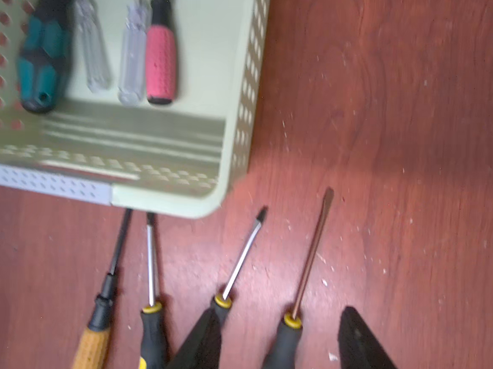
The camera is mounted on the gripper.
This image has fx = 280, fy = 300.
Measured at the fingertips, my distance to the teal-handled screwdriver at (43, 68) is 26 centimetres.
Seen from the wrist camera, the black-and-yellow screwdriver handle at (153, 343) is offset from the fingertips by 11 centimetres to the left.
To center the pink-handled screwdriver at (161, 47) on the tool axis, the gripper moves 10 centimetres to the left and 7 centimetres up.
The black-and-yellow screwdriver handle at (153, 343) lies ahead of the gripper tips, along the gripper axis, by 8 centimetres.
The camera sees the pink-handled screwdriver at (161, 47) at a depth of 22 centimetres.
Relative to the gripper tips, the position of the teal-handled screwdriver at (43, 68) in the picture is higher.
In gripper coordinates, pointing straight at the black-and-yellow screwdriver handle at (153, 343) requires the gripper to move down.
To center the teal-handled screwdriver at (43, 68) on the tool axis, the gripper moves 19 centimetres to the left and 5 centimetres up.
